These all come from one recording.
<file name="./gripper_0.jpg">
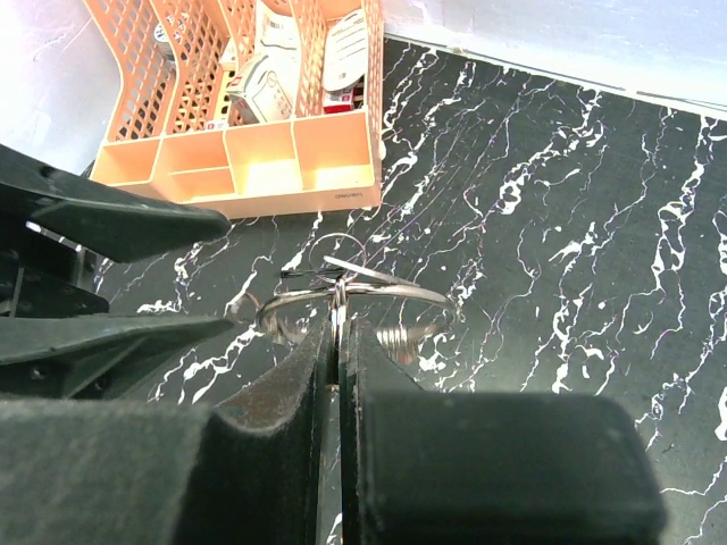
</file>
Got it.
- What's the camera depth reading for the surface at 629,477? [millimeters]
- 38 millimeters.
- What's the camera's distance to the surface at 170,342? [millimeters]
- 203 millimeters.
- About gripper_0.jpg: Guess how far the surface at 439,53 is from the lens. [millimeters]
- 600 millimeters.
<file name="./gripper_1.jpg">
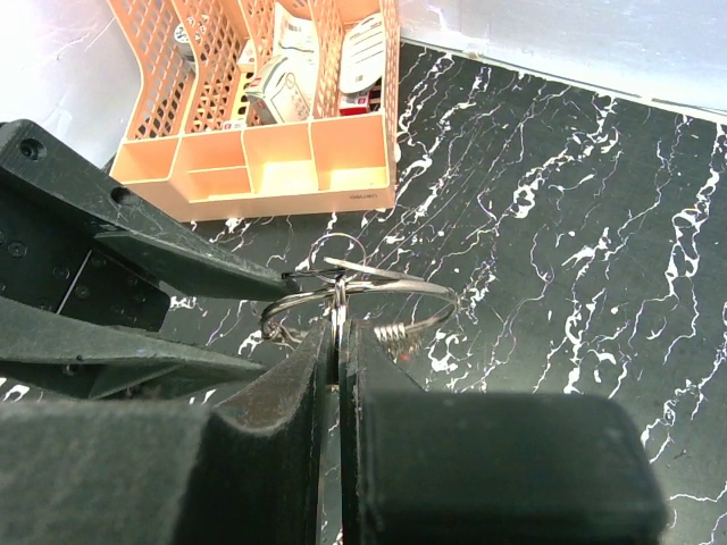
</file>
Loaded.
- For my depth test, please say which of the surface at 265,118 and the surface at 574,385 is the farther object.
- The surface at 265,118.
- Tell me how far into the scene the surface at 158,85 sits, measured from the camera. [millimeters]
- 599 millimeters.
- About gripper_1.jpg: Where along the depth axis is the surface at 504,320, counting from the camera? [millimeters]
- 442 millimeters.
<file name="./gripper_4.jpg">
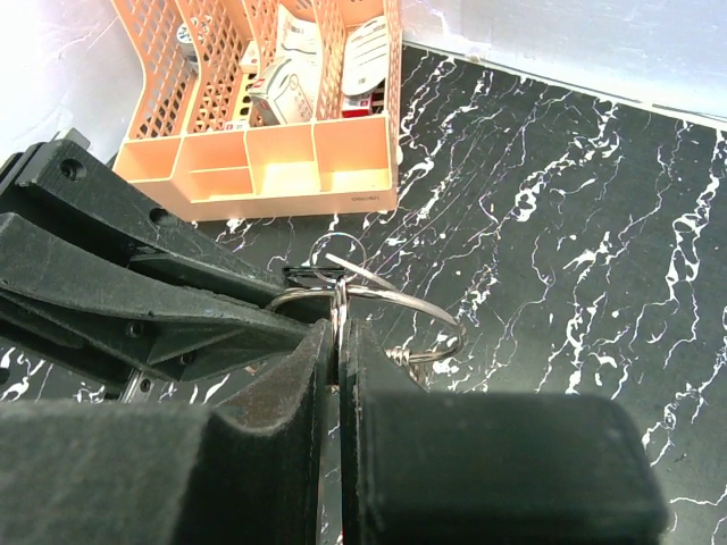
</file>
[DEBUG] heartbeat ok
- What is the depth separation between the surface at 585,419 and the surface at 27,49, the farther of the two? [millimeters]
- 510 millimeters.
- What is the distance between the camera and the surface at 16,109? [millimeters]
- 565 millimeters.
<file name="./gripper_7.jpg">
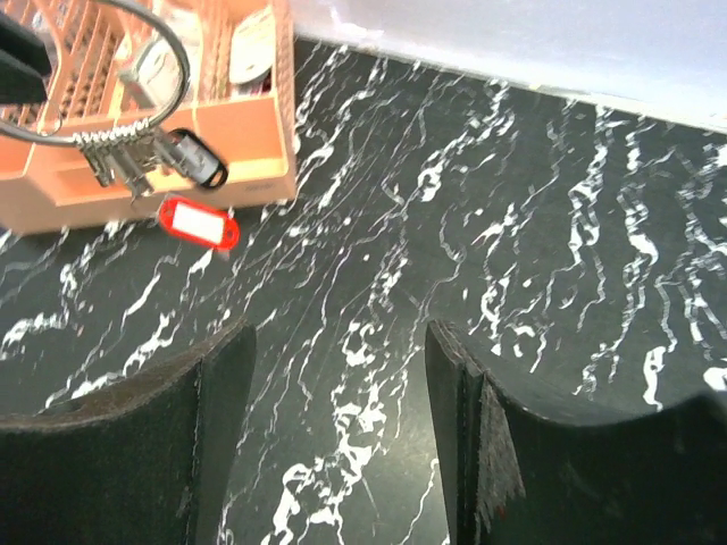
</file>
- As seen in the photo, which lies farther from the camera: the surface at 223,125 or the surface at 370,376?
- The surface at 223,125.
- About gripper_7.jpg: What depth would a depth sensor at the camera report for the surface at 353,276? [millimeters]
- 437 millimeters.
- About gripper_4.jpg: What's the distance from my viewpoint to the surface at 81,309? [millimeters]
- 147 millimeters.
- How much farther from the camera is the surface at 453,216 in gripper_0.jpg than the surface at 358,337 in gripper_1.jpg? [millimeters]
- 371 millimeters.
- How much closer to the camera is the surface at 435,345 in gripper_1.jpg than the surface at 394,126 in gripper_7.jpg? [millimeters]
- 78 millimeters.
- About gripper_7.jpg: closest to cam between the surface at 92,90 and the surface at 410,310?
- The surface at 410,310.
